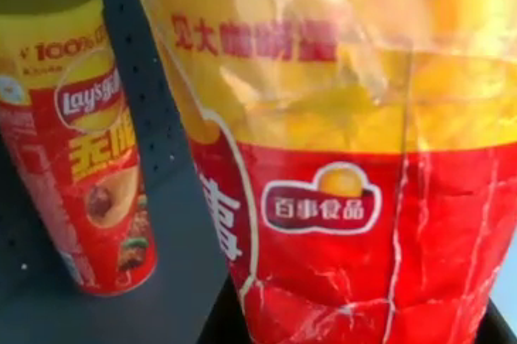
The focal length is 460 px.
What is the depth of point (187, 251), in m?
0.395
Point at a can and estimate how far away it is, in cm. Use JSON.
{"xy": [29, 19], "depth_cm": 21.4}
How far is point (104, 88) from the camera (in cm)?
26.0
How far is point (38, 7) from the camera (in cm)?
24.4
